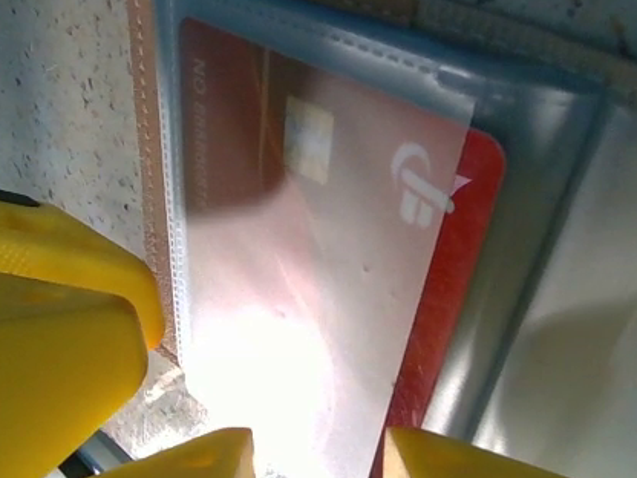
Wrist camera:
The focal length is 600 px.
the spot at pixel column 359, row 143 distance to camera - 75 mm.
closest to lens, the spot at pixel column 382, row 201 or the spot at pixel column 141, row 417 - The spot at pixel column 382, row 201.
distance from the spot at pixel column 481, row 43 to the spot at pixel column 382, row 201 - 23 mm.
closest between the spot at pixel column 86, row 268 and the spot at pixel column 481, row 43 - The spot at pixel column 481, row 43.
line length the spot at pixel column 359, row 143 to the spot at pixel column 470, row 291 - 23 mm.
